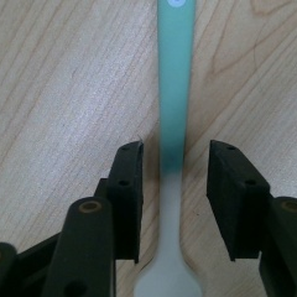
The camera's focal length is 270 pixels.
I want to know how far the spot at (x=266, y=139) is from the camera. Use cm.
The depth is 11.5 cm.

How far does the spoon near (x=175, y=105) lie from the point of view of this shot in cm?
Close to 11.0 cm.

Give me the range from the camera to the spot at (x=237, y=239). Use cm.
Estimated at 7.5 cm.

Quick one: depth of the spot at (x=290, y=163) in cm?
Maybe 11.6 cm.

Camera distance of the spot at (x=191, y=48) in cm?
Roughly 10.7 cm.

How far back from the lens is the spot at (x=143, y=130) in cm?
11.6 cm, roughly.

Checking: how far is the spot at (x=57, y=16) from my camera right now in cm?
The camera is 11.0 cm from the spot at (x=57, y=16).

